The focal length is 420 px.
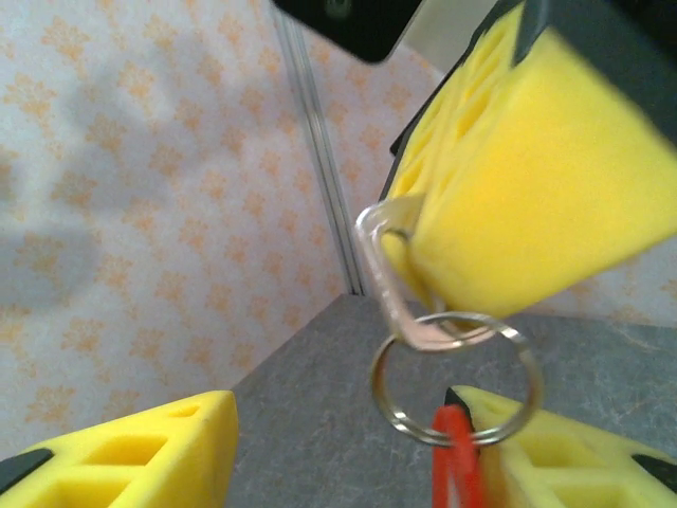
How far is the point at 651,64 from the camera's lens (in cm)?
6.8

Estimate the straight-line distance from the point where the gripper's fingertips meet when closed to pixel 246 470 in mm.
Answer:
549

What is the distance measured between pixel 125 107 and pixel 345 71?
414 millimetres

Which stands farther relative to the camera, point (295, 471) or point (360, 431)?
point (360, 431)

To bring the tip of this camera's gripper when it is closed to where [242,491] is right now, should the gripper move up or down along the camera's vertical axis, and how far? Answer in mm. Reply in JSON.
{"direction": "down", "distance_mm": 270}

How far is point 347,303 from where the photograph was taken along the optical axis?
949 mm

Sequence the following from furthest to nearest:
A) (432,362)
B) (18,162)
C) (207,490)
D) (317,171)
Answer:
1. (317,171)
2. (432,362)
3. (18,162)
4. (207,490)

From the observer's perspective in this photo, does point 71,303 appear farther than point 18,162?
Yes

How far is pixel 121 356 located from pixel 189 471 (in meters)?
0.63

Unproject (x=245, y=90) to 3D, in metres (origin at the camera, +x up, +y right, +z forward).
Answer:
(0.308, -0.164, 0.776)

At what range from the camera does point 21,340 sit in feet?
1.70

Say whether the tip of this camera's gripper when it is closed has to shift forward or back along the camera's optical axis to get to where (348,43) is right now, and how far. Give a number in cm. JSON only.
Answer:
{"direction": "forward", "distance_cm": 3.1}

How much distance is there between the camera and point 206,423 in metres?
0.08

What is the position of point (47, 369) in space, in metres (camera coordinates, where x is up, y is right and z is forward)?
(-0.151, -0.375, 0.540)

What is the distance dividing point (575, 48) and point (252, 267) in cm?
76.7

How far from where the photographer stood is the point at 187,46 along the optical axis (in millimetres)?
682

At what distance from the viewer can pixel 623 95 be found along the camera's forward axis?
0.187 feet

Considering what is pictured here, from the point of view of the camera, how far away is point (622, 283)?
0.68 metres

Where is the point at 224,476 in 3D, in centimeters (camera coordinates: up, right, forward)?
(-4.7, -2.3, 8.8)

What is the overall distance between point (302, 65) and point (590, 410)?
0.78 metres

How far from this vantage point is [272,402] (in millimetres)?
686

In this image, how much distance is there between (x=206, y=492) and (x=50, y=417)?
0.61 m

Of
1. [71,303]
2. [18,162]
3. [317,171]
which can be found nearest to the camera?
[18,162]

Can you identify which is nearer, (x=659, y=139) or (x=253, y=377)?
(x=659, y=139)

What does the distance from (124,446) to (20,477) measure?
15 millimetres

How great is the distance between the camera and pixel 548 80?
2.20 inches

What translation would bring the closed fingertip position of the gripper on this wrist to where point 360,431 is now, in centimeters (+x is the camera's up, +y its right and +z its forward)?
(-21.2, 3.6, 48.6)
